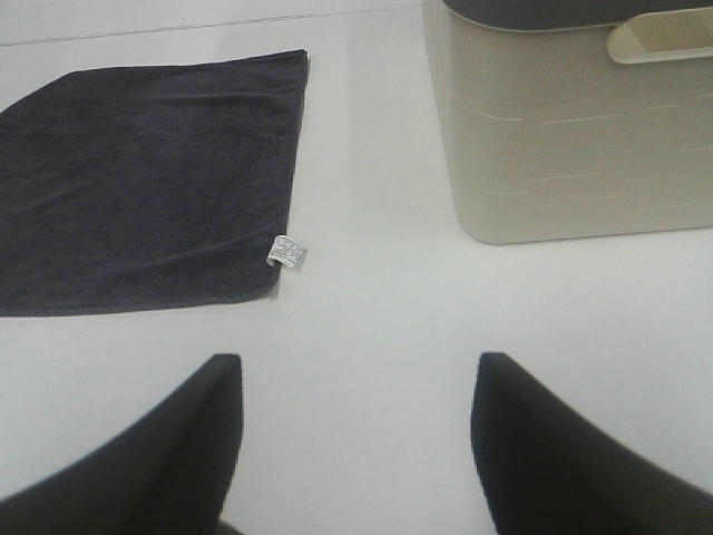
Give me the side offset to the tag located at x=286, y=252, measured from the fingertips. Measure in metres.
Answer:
0.053 metres to the left
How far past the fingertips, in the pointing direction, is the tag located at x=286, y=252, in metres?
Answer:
0.343 metres
